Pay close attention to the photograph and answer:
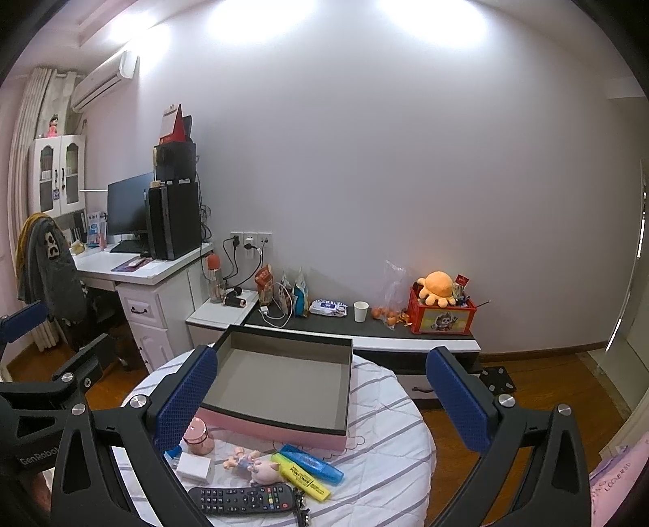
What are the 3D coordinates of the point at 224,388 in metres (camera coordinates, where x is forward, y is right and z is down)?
(0.426, -0.185, 0.215)

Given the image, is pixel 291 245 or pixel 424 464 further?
pixel 291 245

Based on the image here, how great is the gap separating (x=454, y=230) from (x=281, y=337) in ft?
3.52

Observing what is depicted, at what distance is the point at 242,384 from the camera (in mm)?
444

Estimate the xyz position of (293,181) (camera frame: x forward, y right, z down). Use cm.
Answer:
(119.2, -13.4, -48.2)

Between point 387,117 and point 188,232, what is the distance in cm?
116.1

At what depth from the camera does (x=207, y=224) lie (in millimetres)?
1341

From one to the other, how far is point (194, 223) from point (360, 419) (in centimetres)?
122.8

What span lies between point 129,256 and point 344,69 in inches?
61.04

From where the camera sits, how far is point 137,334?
3.313 feet

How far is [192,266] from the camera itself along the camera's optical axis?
1.17 meters

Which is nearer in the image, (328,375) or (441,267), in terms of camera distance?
(328,375)

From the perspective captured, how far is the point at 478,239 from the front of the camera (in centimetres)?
115.6

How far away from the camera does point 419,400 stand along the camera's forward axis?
1121 mm

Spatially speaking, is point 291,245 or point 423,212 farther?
point 291,245

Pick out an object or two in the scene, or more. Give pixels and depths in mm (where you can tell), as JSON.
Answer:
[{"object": "white adapter", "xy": [196, 467], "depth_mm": 247}, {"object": "black remote", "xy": [241, 501]}, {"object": "red toy box", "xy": [442, 316], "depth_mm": 1093}, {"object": "round striped table", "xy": [385, 410], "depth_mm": 395}, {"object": "pink jar", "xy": [199, 436], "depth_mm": 277}, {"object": "low dark cabinet", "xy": [365, 330], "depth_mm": 1165}]

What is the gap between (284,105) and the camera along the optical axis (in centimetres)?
105.0

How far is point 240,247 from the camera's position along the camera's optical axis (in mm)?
1337
